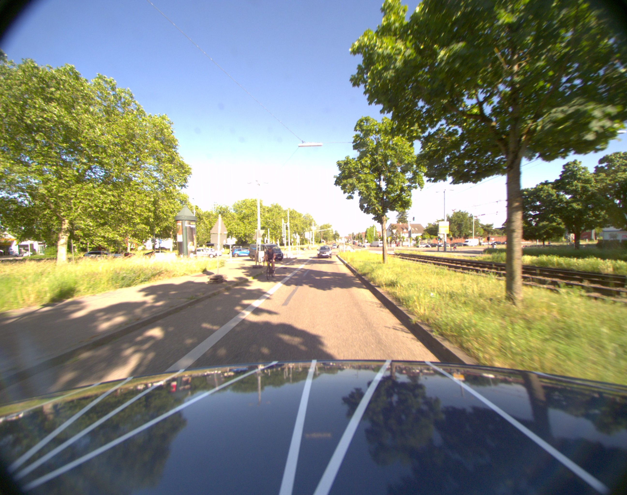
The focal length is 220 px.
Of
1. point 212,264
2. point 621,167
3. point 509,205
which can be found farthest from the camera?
point 621,167

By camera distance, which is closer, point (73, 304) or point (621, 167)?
point (73, 304)

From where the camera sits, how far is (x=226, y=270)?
52.2 ft

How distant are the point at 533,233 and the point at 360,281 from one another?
4972 centimetres

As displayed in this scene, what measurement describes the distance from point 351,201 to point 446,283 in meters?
7.40

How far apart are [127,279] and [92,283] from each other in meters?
0.95

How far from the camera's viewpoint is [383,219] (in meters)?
14.2

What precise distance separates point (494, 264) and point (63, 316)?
2184 cm

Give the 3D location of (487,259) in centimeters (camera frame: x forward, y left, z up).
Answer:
(1697, -1334, -78)

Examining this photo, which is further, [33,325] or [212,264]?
[212,264]

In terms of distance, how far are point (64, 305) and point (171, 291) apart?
2.67 metres

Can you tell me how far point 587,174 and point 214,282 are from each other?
144ft

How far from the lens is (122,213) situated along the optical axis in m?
22.2

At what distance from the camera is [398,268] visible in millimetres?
12627

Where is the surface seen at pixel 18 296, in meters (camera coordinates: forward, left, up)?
(5.97, 8.04, -1.27)

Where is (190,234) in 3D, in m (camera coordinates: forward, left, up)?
(19.40, 10.94, 1.33)

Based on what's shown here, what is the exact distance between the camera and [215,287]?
9.12 meters

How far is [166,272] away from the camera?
10443 mm

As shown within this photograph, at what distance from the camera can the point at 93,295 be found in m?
7.35

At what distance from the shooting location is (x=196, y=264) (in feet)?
46.5

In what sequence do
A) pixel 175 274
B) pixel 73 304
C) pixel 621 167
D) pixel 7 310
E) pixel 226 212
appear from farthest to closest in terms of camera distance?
pixel 226 212, pixel 621 167, pixel 175 274, pixel 73 304, pixel 7 310

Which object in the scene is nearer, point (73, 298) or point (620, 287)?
point (73, 298)

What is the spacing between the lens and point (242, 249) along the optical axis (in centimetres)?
3993
